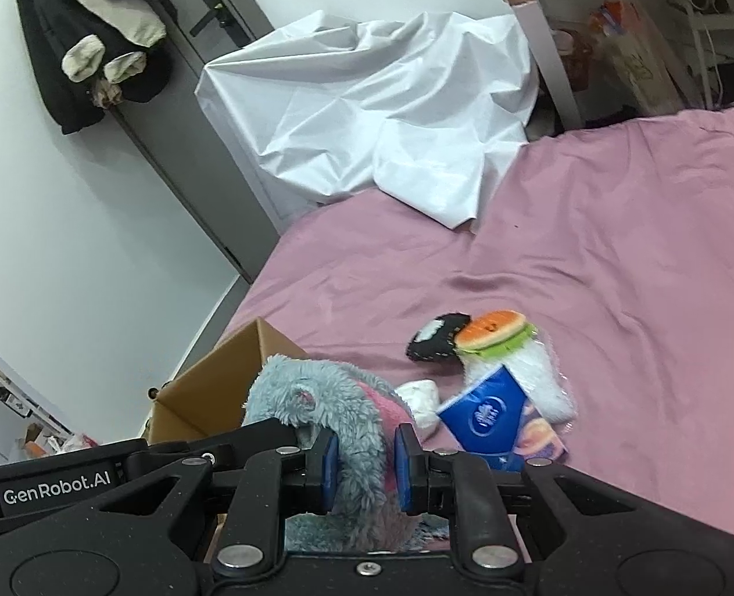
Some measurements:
<question>At what distance from the camera does the blue tissue pack at <491, 418> appear?
A) 24.0 cm B) 44.3 cm</question>
<answer>A) 24.0 cm</answer>
<question>Which of these is closer to the viewer: the white fluffy packet at <540, 377> or point <115, 236>?
A) point <115, 236> B) the white fluffy packet at <540, 377></question>
<answer>B) the white fluffy packet at <540, 377></answer>
<question>Estimate how far from the lens the dark jacket at <90, 32> is.
A) 146.1 cm B) 85.4 cm</question>
<answer>B) 85.4 cm</answer>
<question>Give me the range from the camera to the burger toy at <494, 328>.
A) 57.6 cm B) 30.8 cm</question>
<answer>B) 30.8 cm</answer>
